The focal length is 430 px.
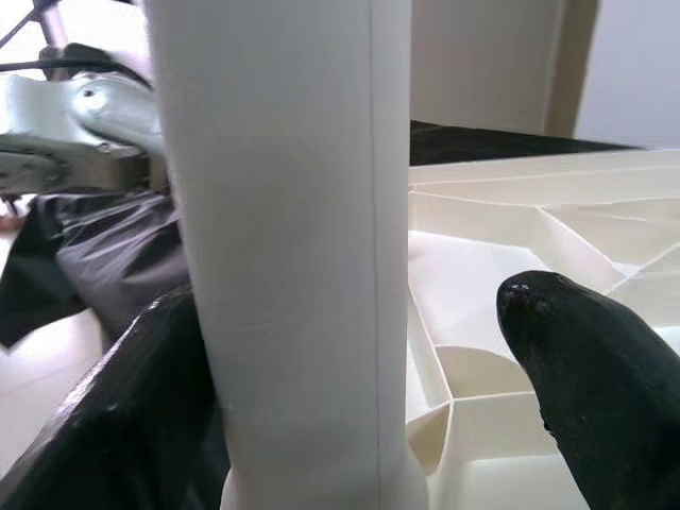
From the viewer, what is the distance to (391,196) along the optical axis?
65 mm

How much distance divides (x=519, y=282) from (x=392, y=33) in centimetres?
5.9

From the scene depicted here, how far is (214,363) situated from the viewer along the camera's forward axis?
7.2cm

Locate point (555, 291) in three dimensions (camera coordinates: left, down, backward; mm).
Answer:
(-41, 8, -82)

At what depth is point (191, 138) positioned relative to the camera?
0.059 metres

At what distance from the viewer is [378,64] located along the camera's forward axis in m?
0.059

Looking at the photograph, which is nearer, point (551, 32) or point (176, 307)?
point (176, 307)

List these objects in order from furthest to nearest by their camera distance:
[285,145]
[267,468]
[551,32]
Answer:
[551,32]
[267,468]
[285,145]

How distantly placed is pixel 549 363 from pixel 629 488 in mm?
22

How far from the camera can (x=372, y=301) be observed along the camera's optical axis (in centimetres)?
6.8

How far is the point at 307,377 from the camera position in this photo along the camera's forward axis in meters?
0.069

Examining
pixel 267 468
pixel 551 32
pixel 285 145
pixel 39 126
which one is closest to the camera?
pixel 285 145

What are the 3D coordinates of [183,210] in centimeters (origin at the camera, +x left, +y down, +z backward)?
(2.4, -0.6, -6.5)

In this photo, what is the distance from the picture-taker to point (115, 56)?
0.798 feet

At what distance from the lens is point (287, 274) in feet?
0.204

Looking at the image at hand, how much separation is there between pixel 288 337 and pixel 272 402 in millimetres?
14

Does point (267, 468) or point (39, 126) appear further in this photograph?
point (39, 126)

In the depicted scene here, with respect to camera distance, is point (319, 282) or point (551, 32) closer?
point (319, 282)

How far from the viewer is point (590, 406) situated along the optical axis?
0.223 ft

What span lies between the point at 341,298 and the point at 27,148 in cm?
21.3

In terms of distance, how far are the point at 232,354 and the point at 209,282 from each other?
0.041 feet

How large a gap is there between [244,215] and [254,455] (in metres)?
0.046

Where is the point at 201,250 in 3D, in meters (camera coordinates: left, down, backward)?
(0.021, 0.000, -0.065)
